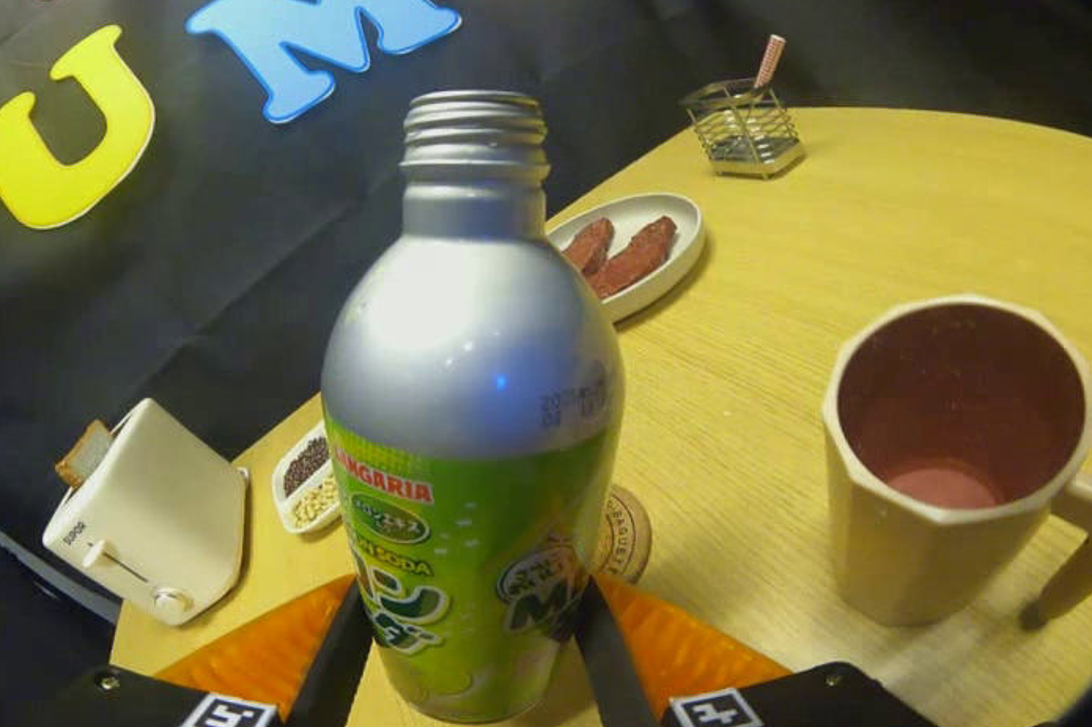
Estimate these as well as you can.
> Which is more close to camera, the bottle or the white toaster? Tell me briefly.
The bottle sits closer.
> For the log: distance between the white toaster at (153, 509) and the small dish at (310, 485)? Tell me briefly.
Estimated: 137 mm.
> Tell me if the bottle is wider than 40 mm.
yes
